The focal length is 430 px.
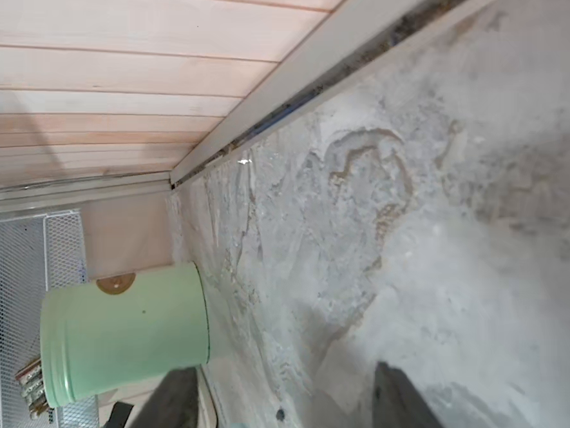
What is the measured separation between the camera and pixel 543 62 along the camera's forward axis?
0.08 m

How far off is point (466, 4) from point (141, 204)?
2.354 feet

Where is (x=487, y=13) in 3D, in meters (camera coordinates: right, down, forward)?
(0.046, -0.043, 0.093)

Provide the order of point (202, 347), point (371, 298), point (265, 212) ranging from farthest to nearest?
point (202, 347) > point (265, 212) > point (371, 298)

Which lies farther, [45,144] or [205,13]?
[45,144]

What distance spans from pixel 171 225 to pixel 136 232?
0.235 ft

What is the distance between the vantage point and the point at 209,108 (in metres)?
0.36

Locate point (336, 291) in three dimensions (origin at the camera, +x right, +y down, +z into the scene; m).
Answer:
(0.022, 0.029, 0.189)

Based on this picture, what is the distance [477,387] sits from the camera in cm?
11.9

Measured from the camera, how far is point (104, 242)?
73.5 cm

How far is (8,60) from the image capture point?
220mm

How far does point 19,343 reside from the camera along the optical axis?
66.8 cm

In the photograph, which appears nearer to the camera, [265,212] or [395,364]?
[395,364]

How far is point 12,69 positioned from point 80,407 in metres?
0.56

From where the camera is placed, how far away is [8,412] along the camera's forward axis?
67.4 cm

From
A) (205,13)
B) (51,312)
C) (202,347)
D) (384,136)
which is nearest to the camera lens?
(384,136)

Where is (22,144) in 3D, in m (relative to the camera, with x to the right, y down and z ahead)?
(-0.268, -0.069, 0.439)

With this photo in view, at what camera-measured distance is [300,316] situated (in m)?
0.23

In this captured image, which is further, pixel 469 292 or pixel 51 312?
pixel 51 312

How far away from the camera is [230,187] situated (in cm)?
33.1

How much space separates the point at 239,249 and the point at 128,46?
16.1 cm

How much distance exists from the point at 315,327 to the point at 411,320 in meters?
0.08

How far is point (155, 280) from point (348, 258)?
35.5 centimetres
